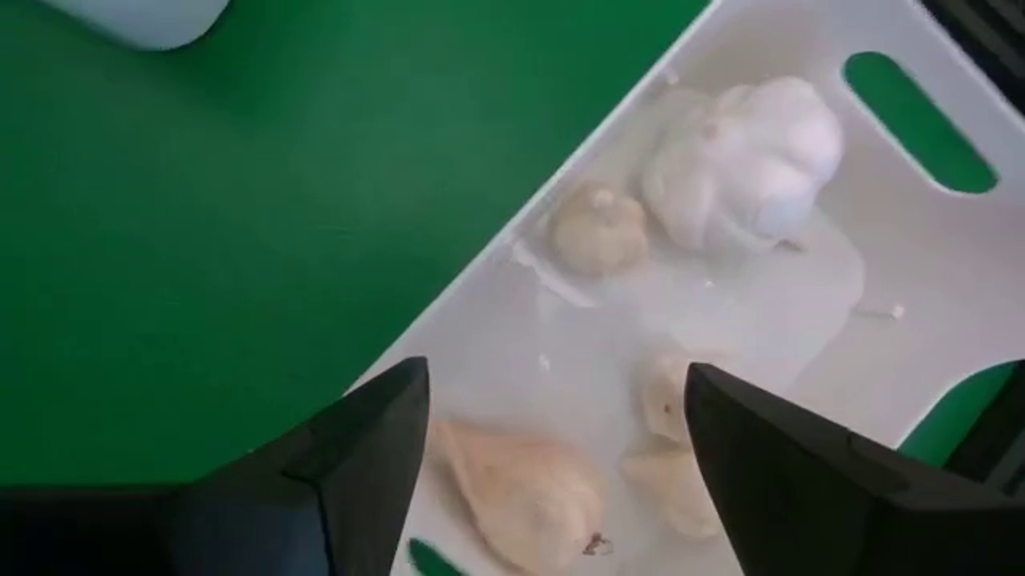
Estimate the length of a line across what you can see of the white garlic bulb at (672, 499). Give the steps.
True size ~ 3.1 cm
Edges: (654, 453), (687, 534)
Apparent size = sqrt((687 - 654)**2 + (534 - 453)**2) = 87 px
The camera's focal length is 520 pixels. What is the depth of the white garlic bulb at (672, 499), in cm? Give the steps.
Depth = focal length * true size / apparent size = 520 * 3.1 / 87 = 18.5 cm
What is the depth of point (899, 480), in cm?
6.2
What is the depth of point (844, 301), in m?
0.210
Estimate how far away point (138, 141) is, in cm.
18.6
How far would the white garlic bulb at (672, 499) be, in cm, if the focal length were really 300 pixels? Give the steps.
Depth = focal length * true size / apparent size = 300 * 3.1 / 87 = 10.7 cm
